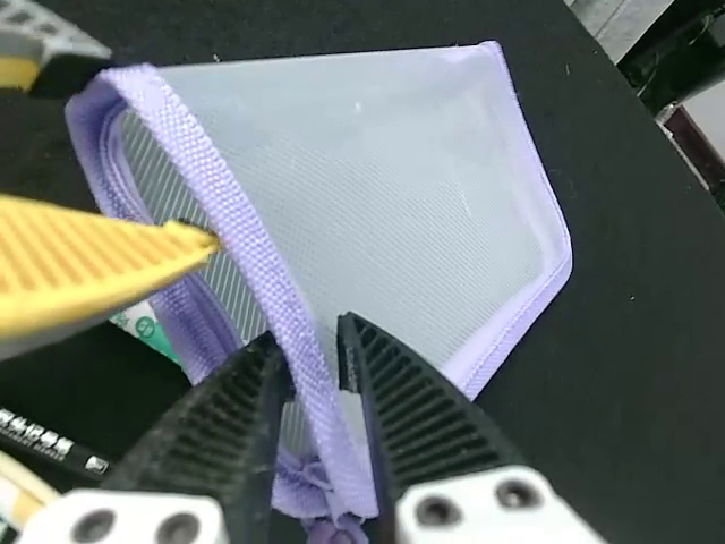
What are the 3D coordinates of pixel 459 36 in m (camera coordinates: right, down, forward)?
(0.059, -0.131, 0.296)

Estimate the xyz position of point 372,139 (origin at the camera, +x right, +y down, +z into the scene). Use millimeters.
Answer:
(7, -51, 211)

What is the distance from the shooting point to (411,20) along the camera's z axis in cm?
28.6

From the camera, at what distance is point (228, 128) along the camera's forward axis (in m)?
0.160

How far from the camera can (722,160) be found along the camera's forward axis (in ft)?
4.342

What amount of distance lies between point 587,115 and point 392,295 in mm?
206

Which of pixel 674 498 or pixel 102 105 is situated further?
pixel 674 498

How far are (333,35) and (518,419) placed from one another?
0.210m

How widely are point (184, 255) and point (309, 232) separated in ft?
0.241

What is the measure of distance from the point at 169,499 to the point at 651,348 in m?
0.283

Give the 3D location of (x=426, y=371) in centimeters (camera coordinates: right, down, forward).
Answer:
(1.4, 2.2, 10.5)

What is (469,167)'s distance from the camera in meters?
0.254

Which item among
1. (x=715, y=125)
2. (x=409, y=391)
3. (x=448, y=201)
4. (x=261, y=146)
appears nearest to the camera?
(x=409, y=391)

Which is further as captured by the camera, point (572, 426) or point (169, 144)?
point (572, 426)

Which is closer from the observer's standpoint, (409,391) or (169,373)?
(409,391)

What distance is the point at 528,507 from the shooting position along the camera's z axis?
7.7 centimetres

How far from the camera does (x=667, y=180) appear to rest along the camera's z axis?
33.0 centimetres

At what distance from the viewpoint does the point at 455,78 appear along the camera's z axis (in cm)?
26.4

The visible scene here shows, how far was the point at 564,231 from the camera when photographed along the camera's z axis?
0.914 ft

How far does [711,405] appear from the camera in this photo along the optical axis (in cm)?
29.0

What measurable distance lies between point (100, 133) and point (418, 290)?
0.415 ft

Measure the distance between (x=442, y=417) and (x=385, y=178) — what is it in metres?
0.133

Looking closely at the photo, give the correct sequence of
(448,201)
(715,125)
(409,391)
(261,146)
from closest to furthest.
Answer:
(409,391) < (261,146) < (448,201) < (715,125)
